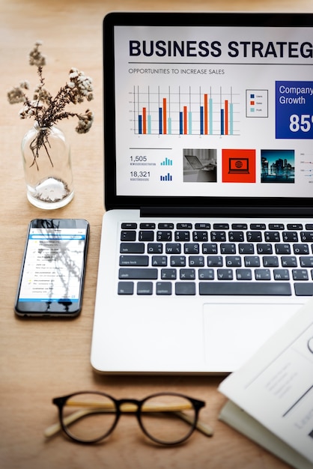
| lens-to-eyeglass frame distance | 78.2cm. |
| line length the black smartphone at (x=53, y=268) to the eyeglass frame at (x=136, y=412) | 19.6cm. |
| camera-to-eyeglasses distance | 78.6cm. |
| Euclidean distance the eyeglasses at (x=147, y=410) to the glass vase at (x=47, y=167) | 32.1cm. |
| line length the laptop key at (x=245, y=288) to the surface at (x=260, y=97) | 20.6cm. |
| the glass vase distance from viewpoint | 97.1cm. |
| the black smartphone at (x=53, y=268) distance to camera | 90.3cm. |
